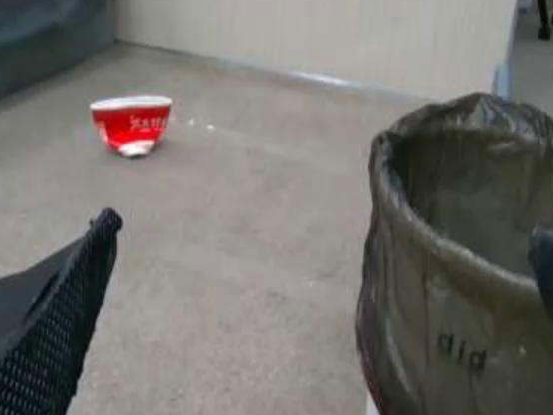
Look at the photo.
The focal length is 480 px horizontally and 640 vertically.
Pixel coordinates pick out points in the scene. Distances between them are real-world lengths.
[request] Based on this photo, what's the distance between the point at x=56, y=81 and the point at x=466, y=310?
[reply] 1.23 m
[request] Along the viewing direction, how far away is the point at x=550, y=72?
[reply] 1.75 m
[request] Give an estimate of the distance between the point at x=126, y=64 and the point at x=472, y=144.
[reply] 1.18 m
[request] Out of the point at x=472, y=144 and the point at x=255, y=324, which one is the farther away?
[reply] The point at x=255, y=324
